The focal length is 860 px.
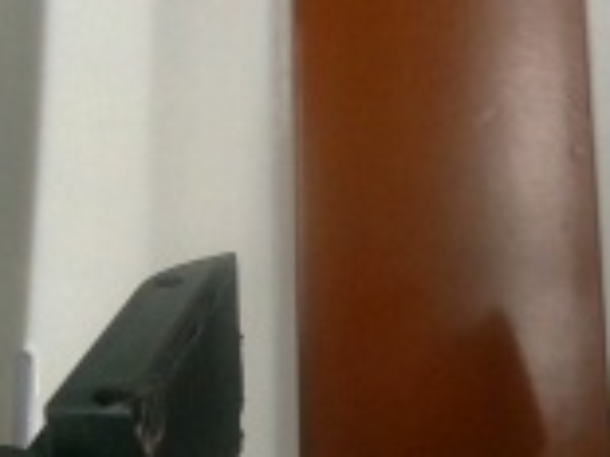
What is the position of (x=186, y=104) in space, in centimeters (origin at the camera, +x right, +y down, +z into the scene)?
(-2.5, -2.6, 18.6)

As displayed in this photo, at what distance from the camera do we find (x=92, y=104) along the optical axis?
0.184m

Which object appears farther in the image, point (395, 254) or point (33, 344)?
point (33, 344)

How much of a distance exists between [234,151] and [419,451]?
0.086m

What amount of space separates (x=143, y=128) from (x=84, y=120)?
1.2 cm

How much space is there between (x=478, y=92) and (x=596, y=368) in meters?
0.046

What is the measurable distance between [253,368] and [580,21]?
92mm

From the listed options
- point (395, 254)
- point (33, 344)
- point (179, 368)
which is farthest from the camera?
point (33, 344)

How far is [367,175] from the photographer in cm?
12.9

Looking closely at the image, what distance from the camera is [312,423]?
12.2 cm

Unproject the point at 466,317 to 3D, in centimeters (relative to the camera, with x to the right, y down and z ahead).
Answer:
(2.4, 1.3, 12.6)

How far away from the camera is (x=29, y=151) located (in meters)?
0.180

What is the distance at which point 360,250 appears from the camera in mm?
127

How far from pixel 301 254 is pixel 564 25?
0.057 m

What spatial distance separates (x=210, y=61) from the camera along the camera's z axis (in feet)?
0.619

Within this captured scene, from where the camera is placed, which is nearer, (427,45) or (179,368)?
(179,368)

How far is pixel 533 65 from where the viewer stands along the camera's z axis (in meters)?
0.135

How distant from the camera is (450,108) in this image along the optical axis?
13.2 cm

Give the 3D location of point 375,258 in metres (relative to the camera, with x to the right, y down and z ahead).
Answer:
(0.011, 0.004, 0.127)

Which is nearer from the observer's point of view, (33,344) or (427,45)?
(427,45)

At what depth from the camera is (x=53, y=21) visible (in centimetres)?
18.6

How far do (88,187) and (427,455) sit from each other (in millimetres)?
95

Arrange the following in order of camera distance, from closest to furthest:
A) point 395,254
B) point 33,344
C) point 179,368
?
point 179,368 < point 395,254 < point 33,344
